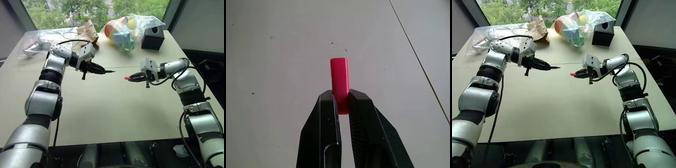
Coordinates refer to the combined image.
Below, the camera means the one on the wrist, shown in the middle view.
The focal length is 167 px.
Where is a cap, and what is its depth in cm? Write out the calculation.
Pixel: (339, 77)
Opposite edges: (338, 58), (342, 114)
Apparent size = √((342 - 338)² + (114 - 58)²) = 56 px
Physical size ≈ 3.3 cm
Depth = focal length · physical size / apparent size = 167 · 3.3 / 56 = 9.8 cm
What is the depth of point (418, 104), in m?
0.20
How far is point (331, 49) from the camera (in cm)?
22.0
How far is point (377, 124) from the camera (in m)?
0.07
